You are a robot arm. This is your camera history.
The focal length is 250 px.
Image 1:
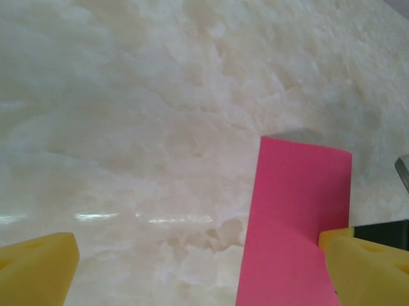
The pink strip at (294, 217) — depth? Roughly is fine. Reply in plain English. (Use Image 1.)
Depth: 27 cm.
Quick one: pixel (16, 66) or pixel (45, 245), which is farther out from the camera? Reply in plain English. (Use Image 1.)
Probably pixel (16, 66).
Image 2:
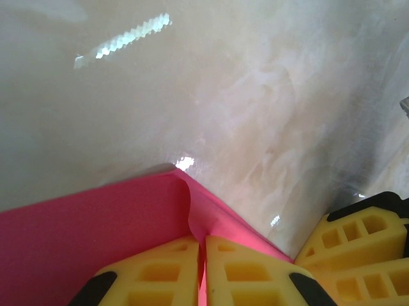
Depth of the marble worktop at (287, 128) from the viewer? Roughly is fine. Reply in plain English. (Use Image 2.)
Close to 11 cm.
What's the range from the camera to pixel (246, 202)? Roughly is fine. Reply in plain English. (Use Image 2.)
I'd say 10 cm.
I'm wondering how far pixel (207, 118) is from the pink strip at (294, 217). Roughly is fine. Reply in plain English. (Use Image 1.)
About 14 cm.
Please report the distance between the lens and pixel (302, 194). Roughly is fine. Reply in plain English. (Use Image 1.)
29 cm from the camera.
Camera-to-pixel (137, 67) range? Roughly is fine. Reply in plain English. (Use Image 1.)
21 cm or so.
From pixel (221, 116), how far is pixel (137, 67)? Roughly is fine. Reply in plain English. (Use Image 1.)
Close to 9 cm.
